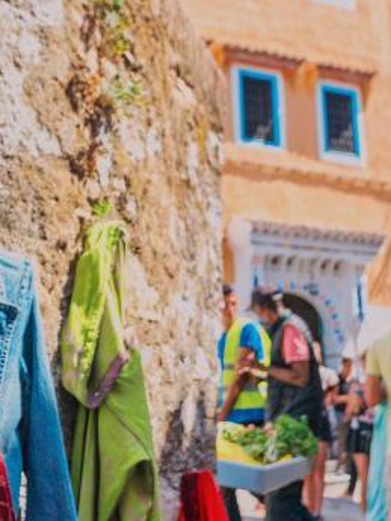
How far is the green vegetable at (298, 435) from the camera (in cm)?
442.2
